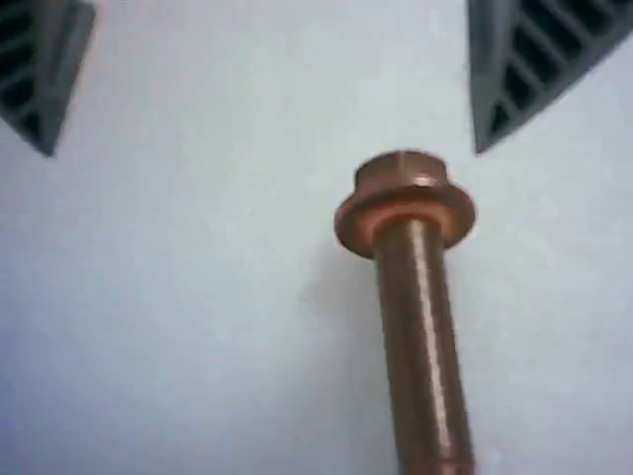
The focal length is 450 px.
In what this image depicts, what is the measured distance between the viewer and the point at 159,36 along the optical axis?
0.150 metres

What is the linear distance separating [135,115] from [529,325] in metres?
0.171

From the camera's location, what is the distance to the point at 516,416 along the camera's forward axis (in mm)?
199

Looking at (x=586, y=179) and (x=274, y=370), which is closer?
(x=586, y=179)

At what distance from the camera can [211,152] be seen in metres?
0.166

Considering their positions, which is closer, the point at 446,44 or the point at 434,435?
the point at 434,435

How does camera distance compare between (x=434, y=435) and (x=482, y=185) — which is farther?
(x=482, y=185)

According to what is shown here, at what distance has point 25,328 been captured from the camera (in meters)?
0.217

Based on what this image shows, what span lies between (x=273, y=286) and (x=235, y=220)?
33 mm

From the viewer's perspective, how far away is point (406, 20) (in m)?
0.139

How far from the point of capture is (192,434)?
0.235 meters

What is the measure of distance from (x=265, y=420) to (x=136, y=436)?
0.075 m

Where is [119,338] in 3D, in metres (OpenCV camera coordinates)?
(-0.093, 0.048, 0.212)

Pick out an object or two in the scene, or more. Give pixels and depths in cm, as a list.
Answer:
- copper bolt (415, 298): 9.3 cm

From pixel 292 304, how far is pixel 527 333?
3.81 inches

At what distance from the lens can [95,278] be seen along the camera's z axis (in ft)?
0.651

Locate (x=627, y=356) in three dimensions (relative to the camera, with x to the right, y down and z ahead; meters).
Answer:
(0.124, 0.047, 0.178)

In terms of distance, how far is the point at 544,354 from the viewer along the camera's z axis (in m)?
0.184
